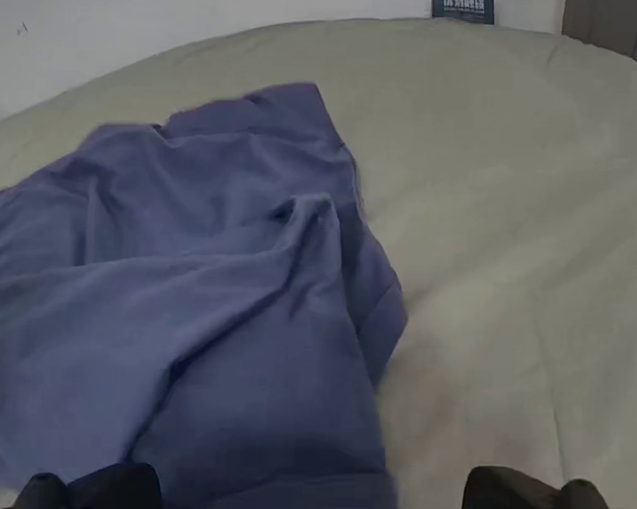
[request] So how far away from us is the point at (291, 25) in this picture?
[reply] 75.9 cm
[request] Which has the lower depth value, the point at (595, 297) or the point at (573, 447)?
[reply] the point at (573, 447)
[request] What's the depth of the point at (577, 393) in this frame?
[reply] 13.0 cm
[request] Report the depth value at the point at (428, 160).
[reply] 25.4 cm
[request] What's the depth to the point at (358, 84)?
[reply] 37.7 cm
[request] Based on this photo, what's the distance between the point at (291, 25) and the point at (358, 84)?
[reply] 54.3 cm
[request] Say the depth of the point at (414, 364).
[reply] 15.2 cm
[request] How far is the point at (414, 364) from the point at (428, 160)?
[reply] 16.4 cm
